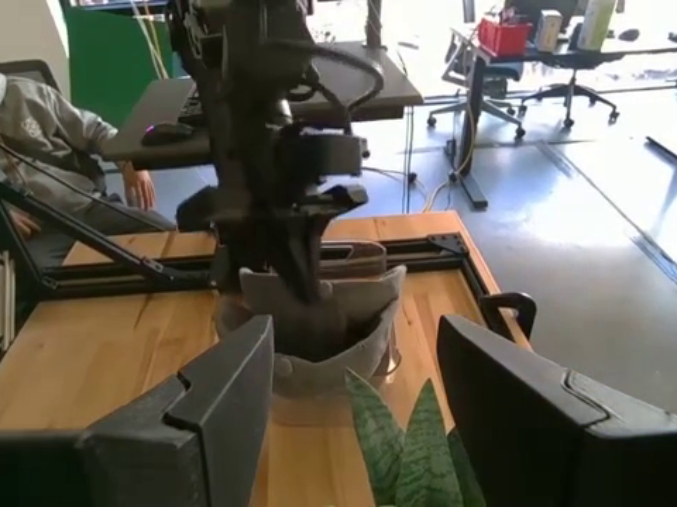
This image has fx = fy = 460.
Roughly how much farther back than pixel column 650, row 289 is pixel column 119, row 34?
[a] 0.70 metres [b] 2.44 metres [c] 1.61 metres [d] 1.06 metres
a
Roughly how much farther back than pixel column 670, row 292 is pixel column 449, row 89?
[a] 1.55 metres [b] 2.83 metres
a
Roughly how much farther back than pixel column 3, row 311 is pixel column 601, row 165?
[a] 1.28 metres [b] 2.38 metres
b
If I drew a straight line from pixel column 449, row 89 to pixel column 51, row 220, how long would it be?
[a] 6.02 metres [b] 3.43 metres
b
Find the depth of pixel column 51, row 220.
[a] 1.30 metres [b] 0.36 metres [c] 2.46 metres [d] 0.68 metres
d
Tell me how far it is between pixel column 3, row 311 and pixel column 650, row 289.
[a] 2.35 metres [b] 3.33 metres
a
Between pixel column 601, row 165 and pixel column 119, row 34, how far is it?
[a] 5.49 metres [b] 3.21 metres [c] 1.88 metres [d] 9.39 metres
b
